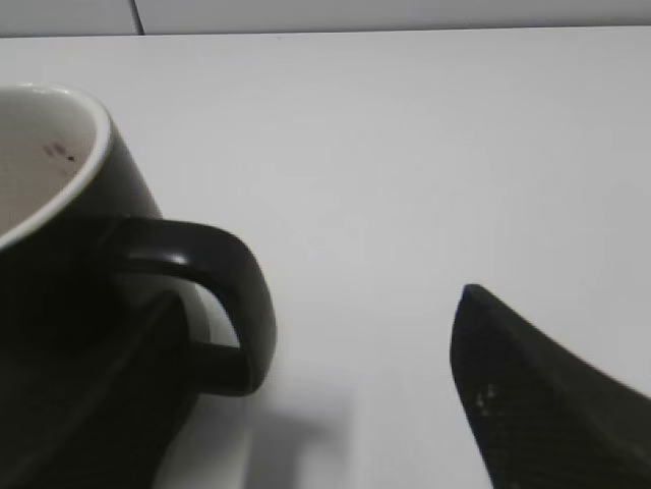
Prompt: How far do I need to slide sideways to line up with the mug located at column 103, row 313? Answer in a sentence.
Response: The lateral shift required before the jaws line up with the mug located at column 103, row 313 is 4.8 centimeters to the left.

